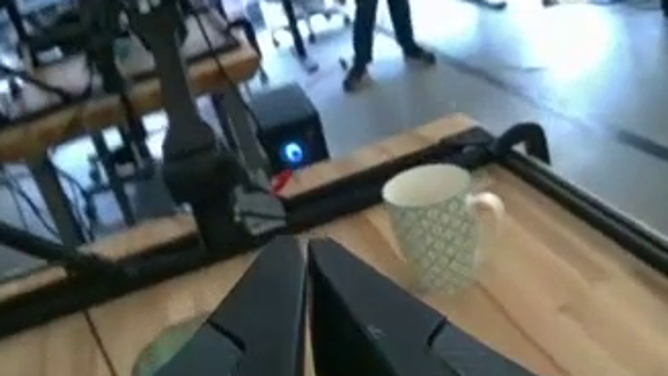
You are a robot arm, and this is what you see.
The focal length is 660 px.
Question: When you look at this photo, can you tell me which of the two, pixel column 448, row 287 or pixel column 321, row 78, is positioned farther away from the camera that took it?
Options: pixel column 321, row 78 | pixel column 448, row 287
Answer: pixel column 321, row 78

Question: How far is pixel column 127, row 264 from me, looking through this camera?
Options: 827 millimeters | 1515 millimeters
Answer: 827 millimeters

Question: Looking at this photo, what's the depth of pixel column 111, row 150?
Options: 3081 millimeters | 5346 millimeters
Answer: 3081 millimeters

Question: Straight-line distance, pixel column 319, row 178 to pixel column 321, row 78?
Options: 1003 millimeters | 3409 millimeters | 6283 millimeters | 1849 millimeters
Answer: 3409 millimeters

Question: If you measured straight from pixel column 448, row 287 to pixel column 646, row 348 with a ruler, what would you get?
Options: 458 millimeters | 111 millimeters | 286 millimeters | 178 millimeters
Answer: 178 millimeters

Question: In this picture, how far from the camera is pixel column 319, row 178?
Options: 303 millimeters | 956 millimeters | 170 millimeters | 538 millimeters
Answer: 956 millimeters

